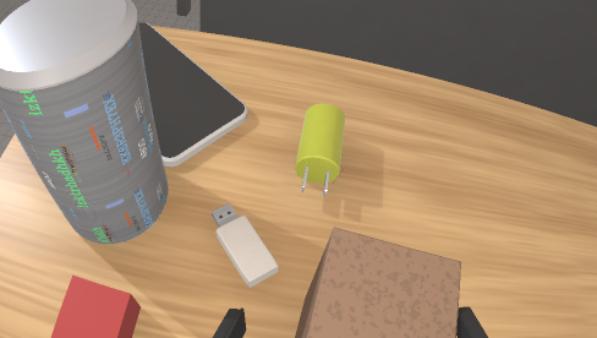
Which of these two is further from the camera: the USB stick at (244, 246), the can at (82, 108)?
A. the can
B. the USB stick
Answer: B
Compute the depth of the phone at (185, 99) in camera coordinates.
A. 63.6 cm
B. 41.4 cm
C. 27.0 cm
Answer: C
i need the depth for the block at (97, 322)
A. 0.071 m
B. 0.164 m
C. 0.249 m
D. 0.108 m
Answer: B
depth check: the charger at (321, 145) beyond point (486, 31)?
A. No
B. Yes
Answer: A
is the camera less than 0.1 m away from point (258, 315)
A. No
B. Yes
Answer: A
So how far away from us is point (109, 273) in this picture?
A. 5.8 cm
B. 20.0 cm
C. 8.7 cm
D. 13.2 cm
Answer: B
